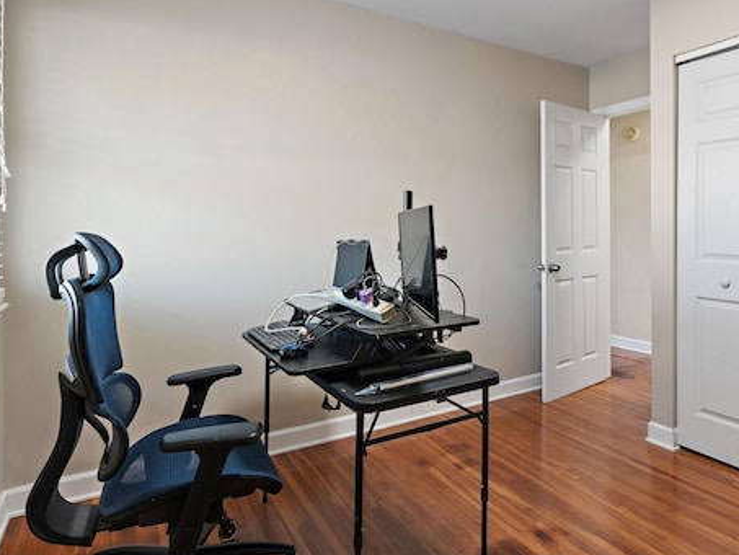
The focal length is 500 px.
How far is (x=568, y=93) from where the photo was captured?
3.81 metres

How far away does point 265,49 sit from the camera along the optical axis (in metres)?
2.77

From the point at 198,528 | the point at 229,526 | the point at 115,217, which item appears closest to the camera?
the point at 198,528

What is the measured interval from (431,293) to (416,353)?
0.85 feet

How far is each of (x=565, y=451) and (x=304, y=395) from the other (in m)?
1.52

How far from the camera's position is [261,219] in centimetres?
281

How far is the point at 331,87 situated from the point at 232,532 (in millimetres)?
2316

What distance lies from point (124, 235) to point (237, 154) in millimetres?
678

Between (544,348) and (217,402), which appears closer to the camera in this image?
(217,402)

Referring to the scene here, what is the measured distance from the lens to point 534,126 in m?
3.66

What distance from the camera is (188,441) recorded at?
1.39 m

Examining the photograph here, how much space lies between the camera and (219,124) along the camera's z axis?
8.80ft

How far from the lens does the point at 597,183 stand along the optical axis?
375cm

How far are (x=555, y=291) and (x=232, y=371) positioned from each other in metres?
2.34

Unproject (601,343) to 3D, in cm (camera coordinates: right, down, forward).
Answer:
(188, 54, 389)

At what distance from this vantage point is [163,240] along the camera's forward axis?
2606 millimetres

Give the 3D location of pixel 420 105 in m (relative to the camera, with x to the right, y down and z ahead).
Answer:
(0.34, -1.12, 3.22)

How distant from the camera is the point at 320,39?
2.90 metres

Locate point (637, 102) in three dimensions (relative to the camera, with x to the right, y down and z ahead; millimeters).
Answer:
(2012, -1318, 3535)

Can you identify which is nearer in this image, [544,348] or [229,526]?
[229,526]

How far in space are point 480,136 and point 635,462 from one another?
2.27 m

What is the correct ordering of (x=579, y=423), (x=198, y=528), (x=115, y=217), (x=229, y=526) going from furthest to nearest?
(x=579, y=423), (x=115, y=217), (x=229, y=526), (x=198, y=528)

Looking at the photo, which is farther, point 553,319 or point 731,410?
point 553,319
